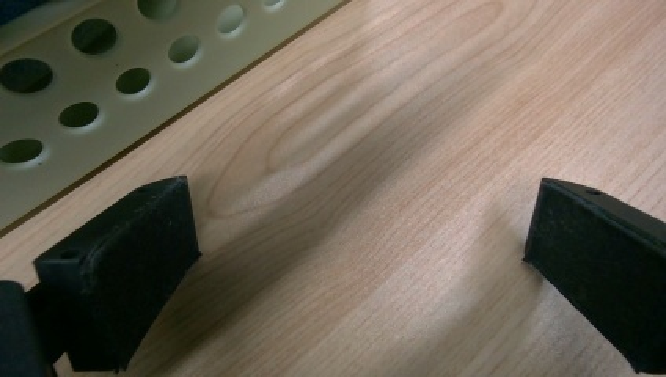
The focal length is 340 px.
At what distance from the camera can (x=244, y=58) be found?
10.8cm

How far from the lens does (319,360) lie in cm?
8.7

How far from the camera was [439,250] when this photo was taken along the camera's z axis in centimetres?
9.6

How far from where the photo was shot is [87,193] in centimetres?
10.2

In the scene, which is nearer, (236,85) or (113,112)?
(113,112)

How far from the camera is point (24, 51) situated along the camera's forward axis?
6.3 cm

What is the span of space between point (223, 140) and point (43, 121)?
1.73 inches

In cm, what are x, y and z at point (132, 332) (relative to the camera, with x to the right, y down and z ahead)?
(-3.7, 2.7, 6.3)

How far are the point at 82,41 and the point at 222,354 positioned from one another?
0.08 meters

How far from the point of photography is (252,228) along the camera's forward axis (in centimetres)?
9.8

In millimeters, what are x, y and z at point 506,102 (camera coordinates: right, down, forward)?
(57, -28, 112)

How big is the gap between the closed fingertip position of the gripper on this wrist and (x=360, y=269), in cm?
2.4

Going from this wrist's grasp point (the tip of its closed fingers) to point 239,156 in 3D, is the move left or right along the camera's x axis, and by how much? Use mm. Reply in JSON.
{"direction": "left", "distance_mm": 39}

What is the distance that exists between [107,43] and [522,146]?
0.12m

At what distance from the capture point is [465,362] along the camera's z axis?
0.09m

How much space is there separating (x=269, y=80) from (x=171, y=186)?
0.05 metres

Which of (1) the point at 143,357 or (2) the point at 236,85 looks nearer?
(1) the point at 143,357

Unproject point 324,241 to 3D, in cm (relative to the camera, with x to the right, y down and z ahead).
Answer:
(-0.3, 1.5, 9.7)

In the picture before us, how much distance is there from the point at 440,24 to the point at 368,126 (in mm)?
50

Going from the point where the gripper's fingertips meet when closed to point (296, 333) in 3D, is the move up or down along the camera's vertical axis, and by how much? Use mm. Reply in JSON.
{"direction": "down", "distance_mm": 31}

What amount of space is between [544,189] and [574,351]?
0.150 ft

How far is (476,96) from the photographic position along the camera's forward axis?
0.369 ft

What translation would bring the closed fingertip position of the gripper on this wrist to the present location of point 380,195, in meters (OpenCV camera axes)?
(0.005, -0.005, -0.012)

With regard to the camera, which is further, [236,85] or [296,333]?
[236,85]

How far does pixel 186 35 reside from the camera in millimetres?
86
